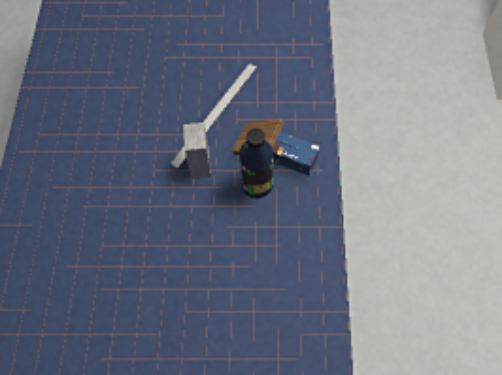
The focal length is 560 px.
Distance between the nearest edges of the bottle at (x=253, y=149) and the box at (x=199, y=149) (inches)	2.3
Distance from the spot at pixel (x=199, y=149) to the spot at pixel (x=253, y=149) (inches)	4.3
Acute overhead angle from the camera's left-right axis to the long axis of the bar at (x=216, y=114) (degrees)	58
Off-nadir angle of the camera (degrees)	27
